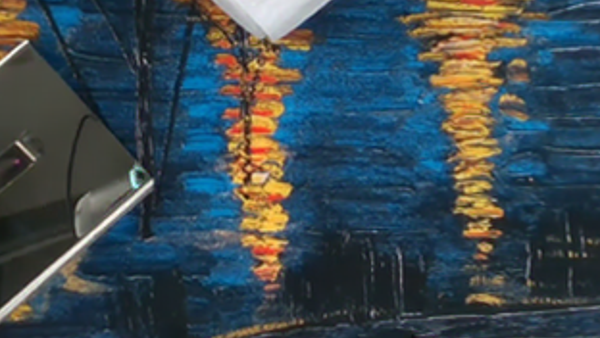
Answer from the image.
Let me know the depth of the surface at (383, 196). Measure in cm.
45.2
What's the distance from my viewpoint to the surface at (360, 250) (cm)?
45.4
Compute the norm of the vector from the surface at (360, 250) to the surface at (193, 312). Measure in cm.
9.2
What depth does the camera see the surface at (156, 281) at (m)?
0.452
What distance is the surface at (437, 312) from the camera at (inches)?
18.0
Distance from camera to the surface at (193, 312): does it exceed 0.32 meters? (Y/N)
Y
